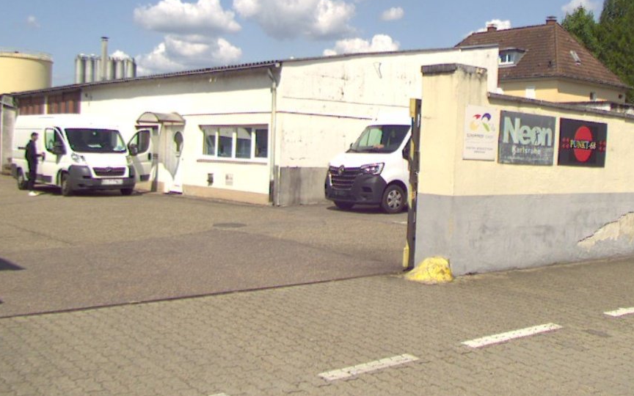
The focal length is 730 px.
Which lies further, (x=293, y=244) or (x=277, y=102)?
(x=277, y=102)

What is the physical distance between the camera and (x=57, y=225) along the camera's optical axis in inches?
528

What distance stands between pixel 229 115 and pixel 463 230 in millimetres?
13224

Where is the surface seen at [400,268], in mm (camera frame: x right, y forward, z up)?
(999, 8734, -805)

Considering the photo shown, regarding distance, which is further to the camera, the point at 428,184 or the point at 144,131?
the point at 144,131

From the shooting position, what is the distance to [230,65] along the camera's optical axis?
20033 mm

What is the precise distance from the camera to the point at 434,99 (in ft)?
27.5

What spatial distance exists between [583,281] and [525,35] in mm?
44403

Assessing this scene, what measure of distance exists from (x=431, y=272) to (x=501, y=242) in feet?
3.95

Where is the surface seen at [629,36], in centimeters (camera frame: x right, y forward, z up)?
(2423, 5560, 1210)

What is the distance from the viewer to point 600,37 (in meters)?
57.5

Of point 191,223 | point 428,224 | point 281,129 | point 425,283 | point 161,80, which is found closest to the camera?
point 425,283

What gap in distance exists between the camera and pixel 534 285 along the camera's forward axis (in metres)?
7.82

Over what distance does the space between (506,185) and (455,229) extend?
1056mm

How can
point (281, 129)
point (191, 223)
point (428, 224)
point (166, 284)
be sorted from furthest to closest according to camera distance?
point (281, 129) → point (191, 223) → point (428, 224) → point (166, 284)

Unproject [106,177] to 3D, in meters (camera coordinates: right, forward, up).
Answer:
(-6.07, 21.18, 0.59)

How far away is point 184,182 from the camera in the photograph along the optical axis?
74.2ft

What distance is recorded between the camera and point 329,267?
8682 millimetres

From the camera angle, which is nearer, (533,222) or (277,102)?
(533,222)

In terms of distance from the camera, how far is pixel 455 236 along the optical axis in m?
8.16

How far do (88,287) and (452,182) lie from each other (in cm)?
398

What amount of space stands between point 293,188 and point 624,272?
10.9 m

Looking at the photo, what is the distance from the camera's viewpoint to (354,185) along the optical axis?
16992 millimetres
